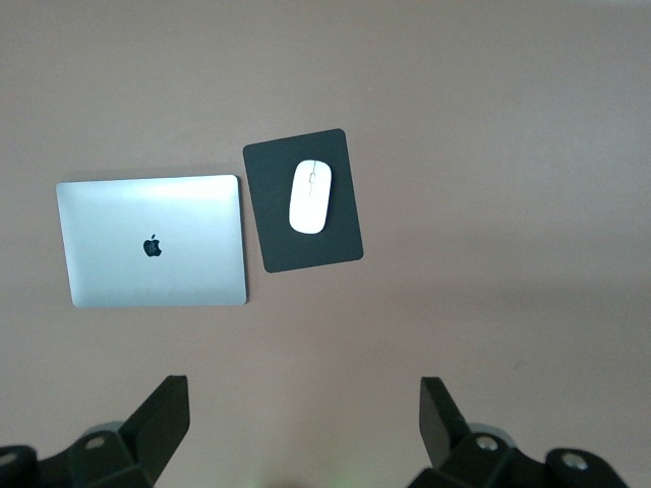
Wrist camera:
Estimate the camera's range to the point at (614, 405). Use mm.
654 mm.
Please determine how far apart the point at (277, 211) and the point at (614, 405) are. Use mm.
647 mm.
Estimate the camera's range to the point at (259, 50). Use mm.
599 mm.
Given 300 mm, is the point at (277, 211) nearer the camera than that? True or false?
False.
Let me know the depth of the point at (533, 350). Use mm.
647 mm.
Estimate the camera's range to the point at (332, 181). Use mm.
623 mm.
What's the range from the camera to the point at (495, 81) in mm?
589 mm.
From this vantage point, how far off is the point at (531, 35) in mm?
576 mm.
